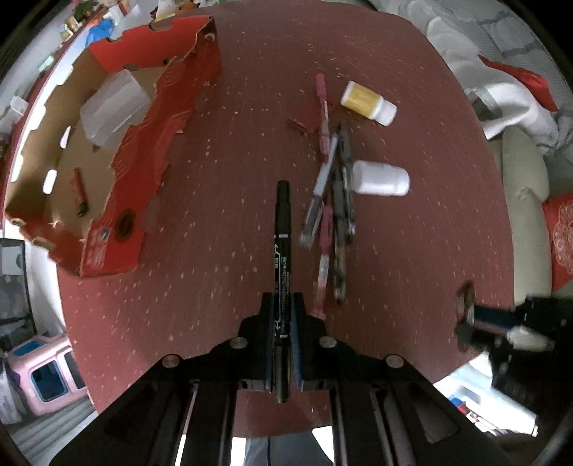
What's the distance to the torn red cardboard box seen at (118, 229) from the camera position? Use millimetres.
Around 146 millimetres.

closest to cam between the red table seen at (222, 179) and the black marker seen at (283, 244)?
The black marker.

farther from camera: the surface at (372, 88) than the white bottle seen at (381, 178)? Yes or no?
Yes.

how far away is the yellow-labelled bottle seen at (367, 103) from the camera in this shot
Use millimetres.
Around 197 millimetres.

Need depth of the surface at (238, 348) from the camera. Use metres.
Around 0.075 metres.

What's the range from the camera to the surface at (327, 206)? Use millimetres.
Around 213 millimetres.

